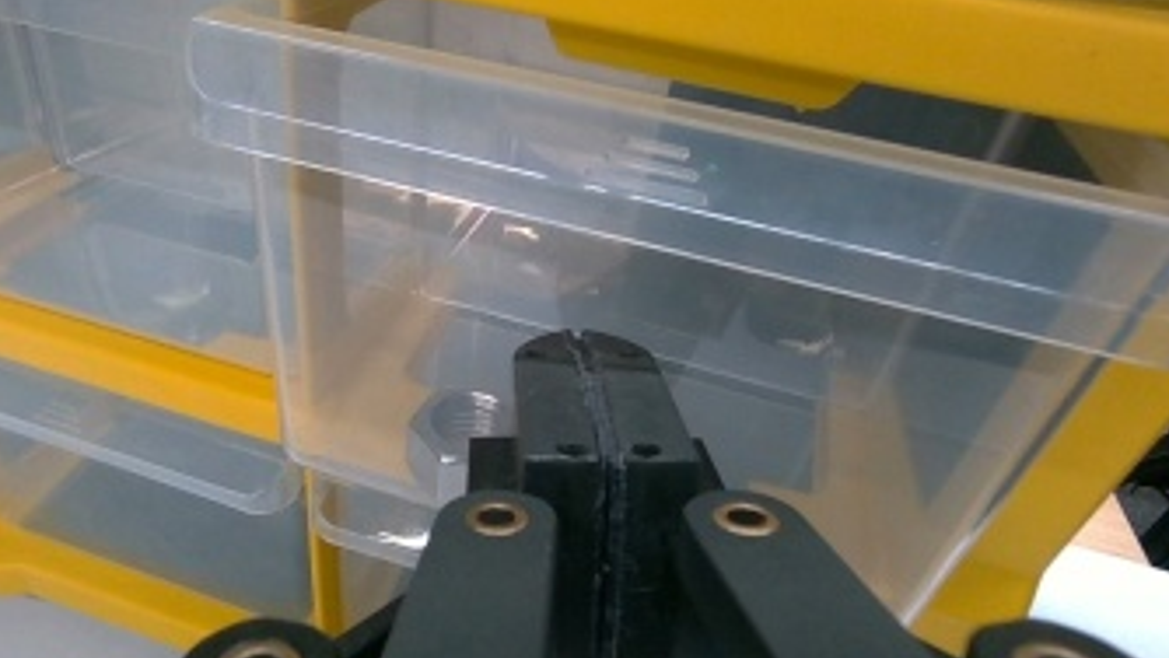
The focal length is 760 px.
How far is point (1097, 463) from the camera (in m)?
0.111
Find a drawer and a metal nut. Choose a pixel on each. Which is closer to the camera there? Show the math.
Drawer: at (166, 516), depth ≈ 21.2 cm
Metal nut: at (460, 414), depth ≈ 13.6 cm
Comparison: 13.6 < 21.2
Closer to the camera: metal nut
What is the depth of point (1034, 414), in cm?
11.0
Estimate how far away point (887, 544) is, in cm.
11.2
